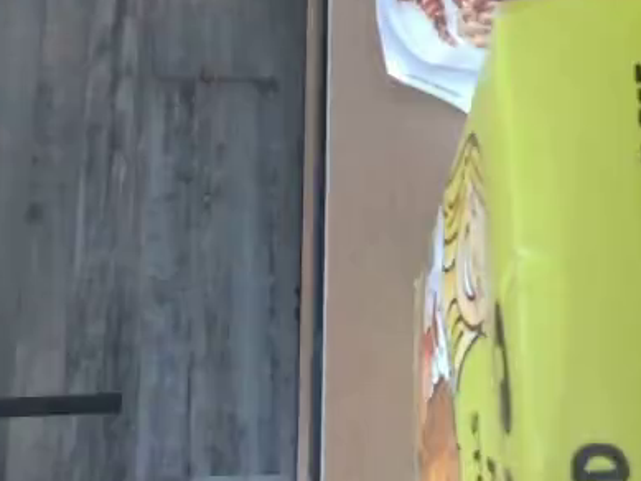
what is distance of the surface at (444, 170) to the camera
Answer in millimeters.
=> Somewhere near 292 millimeters.
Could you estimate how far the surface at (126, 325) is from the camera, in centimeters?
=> Estimated at 100.2 centimeters.
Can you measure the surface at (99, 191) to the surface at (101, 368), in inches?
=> Approximately 7.2 inches.
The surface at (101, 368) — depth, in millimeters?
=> 988 millimeters or so.
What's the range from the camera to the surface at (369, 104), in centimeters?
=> Approximately 29.7 centimeters.
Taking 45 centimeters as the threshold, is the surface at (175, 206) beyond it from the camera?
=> yes
